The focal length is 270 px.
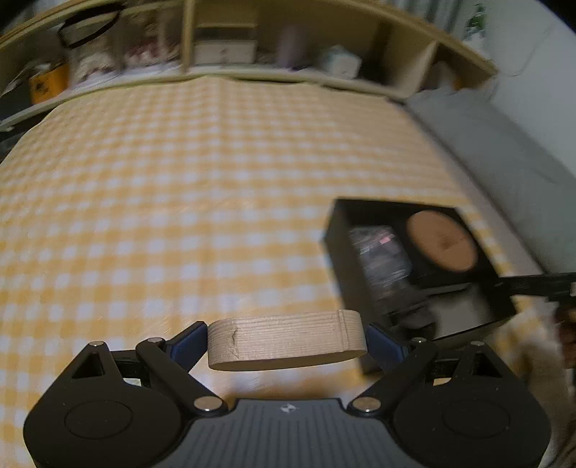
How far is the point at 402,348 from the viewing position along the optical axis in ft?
0.329

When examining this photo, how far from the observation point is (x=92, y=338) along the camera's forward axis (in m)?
0.195

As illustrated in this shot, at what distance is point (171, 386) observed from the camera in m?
0.066

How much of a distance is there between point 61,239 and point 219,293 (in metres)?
0.220

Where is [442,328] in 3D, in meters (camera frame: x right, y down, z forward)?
(0.181, 0.077, 0.269)

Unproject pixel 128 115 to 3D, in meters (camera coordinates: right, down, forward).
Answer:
(-0.309, -0.287, 0.400)

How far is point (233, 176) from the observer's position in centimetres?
36.1

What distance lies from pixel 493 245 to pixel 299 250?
38.0 cm

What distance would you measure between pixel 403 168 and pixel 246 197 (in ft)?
1.026

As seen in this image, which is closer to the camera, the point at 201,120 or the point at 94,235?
the point at 94,235

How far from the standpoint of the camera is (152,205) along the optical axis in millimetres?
305

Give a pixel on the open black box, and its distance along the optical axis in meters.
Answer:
(331, 230), 0.291 meters

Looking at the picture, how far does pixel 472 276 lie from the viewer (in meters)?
0.277

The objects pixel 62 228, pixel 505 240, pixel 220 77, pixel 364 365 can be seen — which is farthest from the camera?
pixel 220 77

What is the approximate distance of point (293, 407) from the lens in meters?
0.061

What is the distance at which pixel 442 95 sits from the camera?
0.587m

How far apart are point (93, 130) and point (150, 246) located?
12.84 inches

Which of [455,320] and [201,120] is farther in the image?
[201,120]
